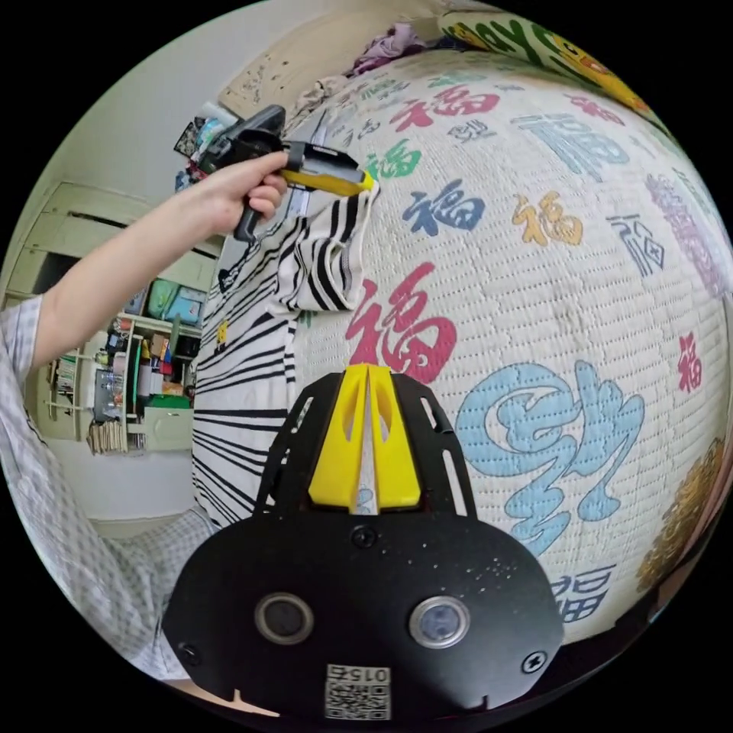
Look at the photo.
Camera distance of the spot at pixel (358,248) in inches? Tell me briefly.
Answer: About 10.0 in from the camera.
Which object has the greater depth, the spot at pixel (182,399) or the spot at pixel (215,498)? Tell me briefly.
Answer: The more distant is the spot at pixel (182,399).
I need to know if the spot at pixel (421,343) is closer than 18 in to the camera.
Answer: yep
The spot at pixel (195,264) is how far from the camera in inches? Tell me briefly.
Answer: Roughly 72.6 in.
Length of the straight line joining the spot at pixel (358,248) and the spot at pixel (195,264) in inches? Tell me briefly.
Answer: I'd say 110.5 in.
